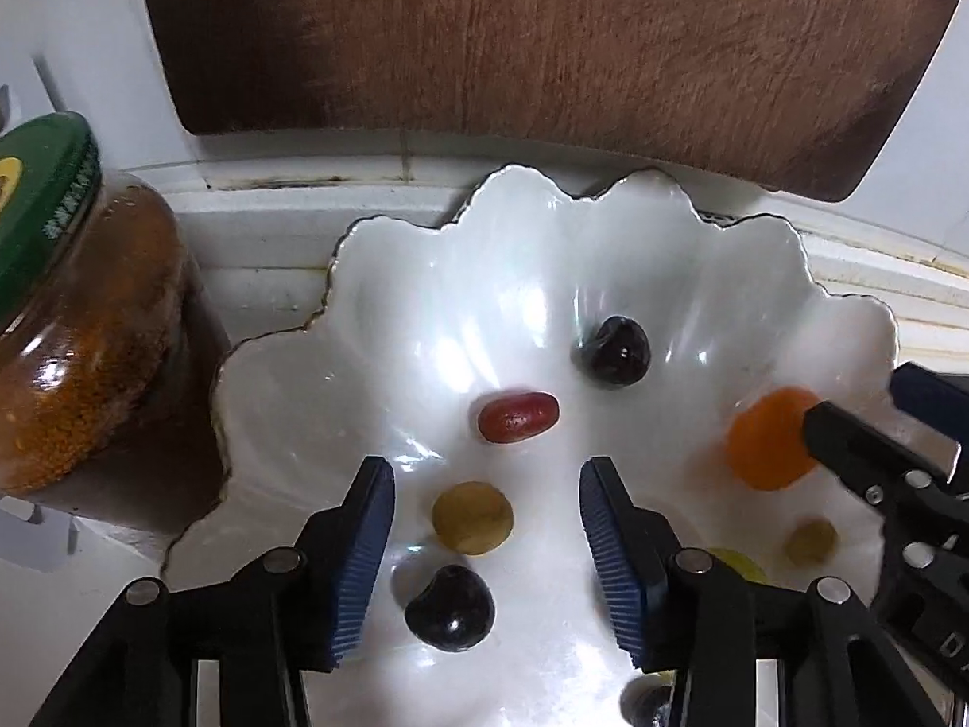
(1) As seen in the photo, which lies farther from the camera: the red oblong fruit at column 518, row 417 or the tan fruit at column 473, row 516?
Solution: The red oblong fruit
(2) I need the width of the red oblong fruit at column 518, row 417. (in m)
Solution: Around 0.019 m
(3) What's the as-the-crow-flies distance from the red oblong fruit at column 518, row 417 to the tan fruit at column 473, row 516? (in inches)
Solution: Around 1.7 in
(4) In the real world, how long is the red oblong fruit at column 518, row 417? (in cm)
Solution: Around 3.3 cm
